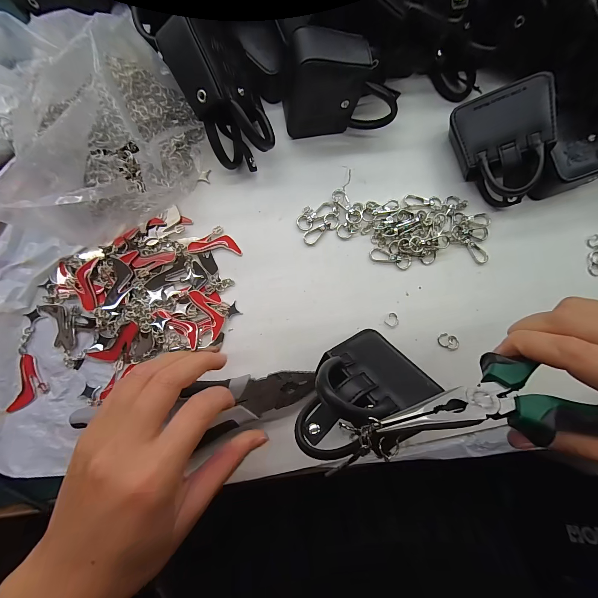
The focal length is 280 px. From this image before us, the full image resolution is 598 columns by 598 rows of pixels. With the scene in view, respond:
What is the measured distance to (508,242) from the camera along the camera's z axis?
277mm

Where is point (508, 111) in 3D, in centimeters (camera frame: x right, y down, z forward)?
(18.3, -16.3, 24.3)

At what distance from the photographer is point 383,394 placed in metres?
0.178

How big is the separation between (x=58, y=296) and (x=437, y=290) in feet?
1.122

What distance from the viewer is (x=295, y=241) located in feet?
0.871

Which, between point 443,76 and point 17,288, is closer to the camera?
point 17,288

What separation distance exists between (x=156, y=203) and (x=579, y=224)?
16.48 inches

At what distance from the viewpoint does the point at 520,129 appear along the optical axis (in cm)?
24.0

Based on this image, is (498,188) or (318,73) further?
(498,188)

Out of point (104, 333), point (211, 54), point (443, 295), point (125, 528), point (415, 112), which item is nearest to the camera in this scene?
point (125, 528)

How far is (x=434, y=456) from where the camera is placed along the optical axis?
0.246 metres

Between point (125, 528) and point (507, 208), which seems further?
point (507, 208)

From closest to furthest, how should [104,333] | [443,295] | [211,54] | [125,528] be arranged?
[125,528] < [211,54] < [104,333] < [443,295]

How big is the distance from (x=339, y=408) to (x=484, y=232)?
0.241m

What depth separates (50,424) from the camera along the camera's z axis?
0.226 meters

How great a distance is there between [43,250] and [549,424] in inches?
15.03

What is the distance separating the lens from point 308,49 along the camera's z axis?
209mm

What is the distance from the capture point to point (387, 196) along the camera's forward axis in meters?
0.275

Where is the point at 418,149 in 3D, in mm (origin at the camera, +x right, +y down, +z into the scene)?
(123, -154, 287)

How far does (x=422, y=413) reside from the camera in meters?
0.150

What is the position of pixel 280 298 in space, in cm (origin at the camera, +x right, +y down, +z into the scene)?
(-1.7, 0.0, 25.8)

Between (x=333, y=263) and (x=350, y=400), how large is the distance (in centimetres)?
13.5

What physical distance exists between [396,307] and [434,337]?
0.045 meters
